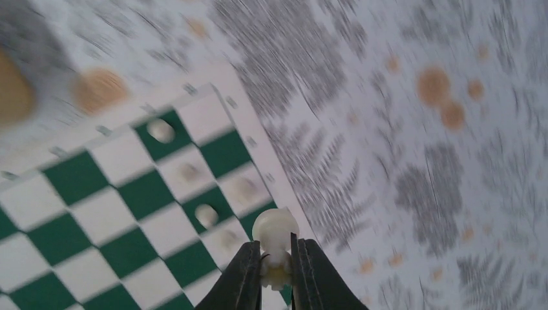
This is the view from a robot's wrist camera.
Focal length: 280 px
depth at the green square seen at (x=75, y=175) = 22 cm.
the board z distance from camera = 23 cm.
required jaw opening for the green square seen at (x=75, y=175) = 4 cm.
